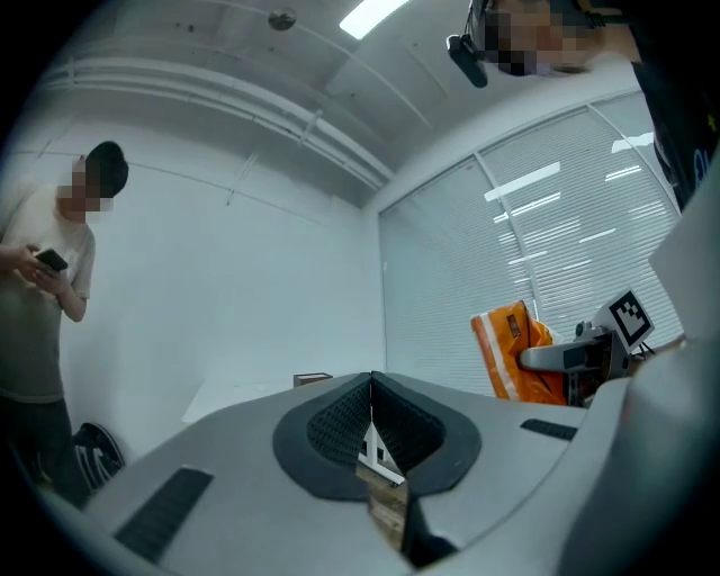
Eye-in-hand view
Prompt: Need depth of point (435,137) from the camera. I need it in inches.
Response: 56.1in

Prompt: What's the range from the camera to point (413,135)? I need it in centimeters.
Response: 168.0cm

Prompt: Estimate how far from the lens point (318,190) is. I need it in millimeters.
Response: 1898mm

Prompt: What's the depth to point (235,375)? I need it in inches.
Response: 38.7in

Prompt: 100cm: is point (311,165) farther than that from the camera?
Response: yep

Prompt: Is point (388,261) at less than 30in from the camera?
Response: nope

